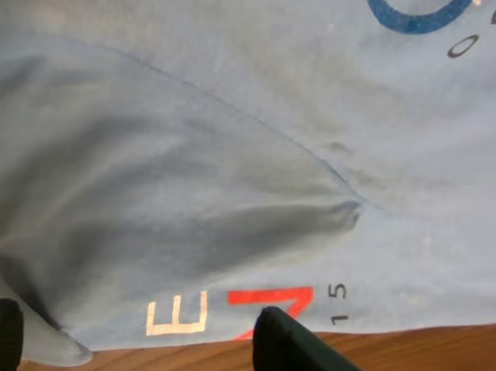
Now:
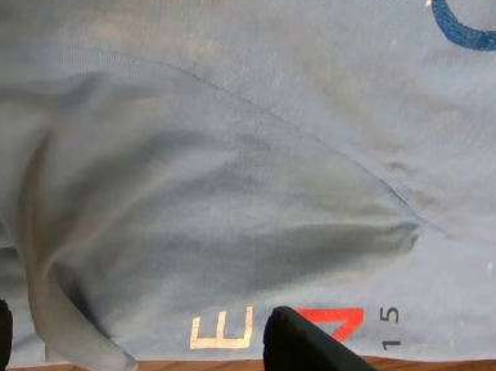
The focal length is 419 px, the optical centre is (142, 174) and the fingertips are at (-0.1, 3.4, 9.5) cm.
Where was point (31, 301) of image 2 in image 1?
out of view
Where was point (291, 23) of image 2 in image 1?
[229, 6]
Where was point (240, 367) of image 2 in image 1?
[197, 351]
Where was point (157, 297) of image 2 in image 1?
[108, 285]
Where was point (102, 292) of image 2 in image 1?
[50, 282]
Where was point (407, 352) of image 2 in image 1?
[355, 325]
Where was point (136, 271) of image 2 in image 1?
[85, 260]
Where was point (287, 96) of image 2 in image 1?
[229, 79]
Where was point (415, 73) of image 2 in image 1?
[352, 57]
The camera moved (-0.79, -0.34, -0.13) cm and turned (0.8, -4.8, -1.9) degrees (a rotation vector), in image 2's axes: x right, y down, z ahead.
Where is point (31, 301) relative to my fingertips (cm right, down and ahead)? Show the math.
In image 1: out of view, so can't triangulate
Depth by eye ≈ 17.2 cm
Right of the camera = (x - centre x) × depth / focal length = (31 - 142) × 17.2 / 419 = -4.6 cm
Down from the camera = (y - centre y) × depth / focal length = (301 - 174) × 17.2 / 419 = 5.2 cm
From the fingertips = (right, down, depth) - fingertips = (-4.6, 5.2, 17.2) - (-0.1, 3.4, 9.5) = (-4.5, 1.8, 7.7) cm
Would closing now pinch that exact spot? no
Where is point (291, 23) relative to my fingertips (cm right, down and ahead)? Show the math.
In image 1: (229, 6)
Lens distortion: small
With the camera's turn undone = (229, 6) rotated by (-0.8, 4.8, 1.9) degrees = (271, 13)
Shift in x = 271 - 291 = -20 px
Pixels from centre = 271 - 142 = 129 px
Depth = (focal length × move right - pixels from centre × move ahead) / shift = (419 × (-0.79) - 129 × (-0.13)) / (-20) = (-331.01 - (-16.77)) / (-20) = -314.24 / (-20) = 15.7 cm
Right of the camera = (x - centre x) × depth / focal length = (291 - 142) × 15.7 / 419 = 5.6 cm
Down from the camera = (y - centre y) × depth / focal length = (23 - 174) × 15.7 / 419 = -5.7 cm
From the fingertips = (right, down, depth) - fingertips = (5.6, -5.7, 15.7) - (-0.1, 3.4, 9.5) = (5.7, -9.1, 6.2) cm
Would closing now pinch that exact spot? no
